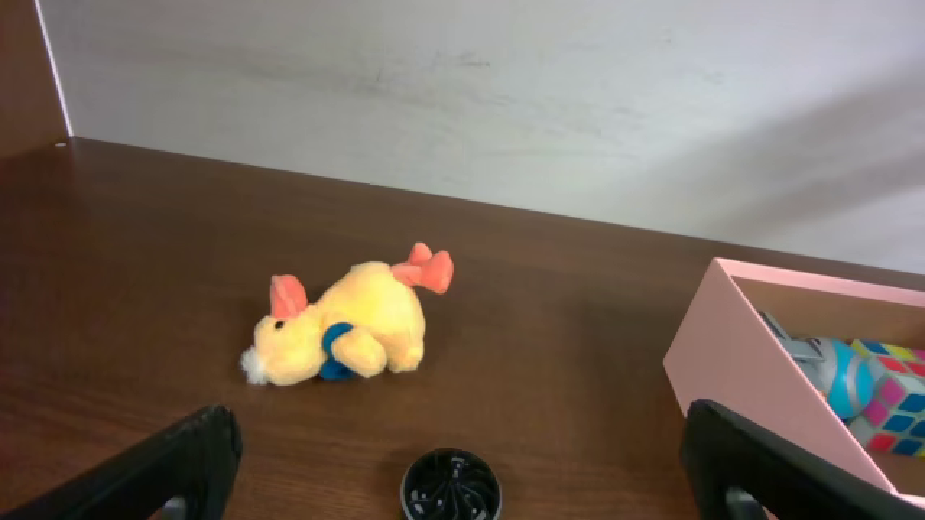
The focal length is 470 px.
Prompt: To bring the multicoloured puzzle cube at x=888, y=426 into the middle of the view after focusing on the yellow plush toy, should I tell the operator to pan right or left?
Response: right

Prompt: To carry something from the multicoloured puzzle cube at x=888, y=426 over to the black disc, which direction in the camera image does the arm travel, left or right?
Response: left

